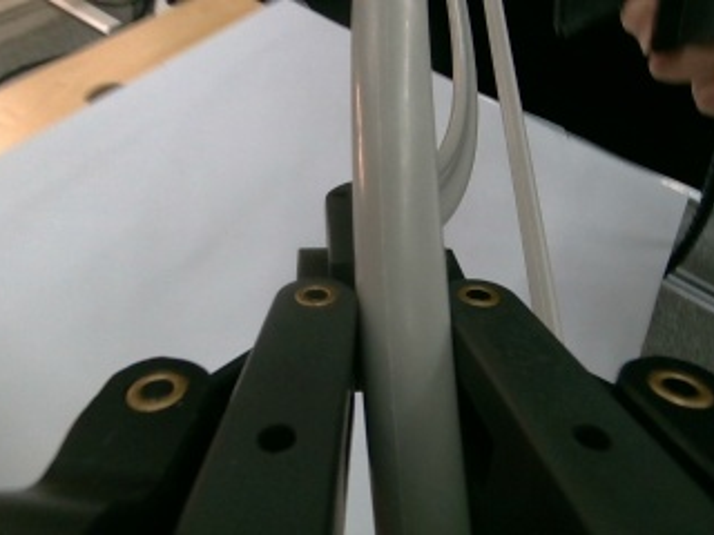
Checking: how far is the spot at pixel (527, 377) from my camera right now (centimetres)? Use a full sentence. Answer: Relative to the camera, the spot at pixel (527, 377) sits at a depth of 6.4 cm.
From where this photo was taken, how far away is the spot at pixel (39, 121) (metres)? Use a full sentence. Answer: The camera sees the spot at pixel (39, 121) at a depth of 0.442 m.
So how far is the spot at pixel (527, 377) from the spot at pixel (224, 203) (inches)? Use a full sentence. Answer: A straight line from the spot at pixel (527, 377) to the spot at pixel (224, 203) would be 14.4 in long.
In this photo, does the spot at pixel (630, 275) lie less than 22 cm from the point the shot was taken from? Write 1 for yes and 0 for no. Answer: 0
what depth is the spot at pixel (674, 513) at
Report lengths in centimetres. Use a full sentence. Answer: From the lens, the spot at pixel (674, 513) is about 4.5 cm away.
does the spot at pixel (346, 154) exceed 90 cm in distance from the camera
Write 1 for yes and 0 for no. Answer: 0
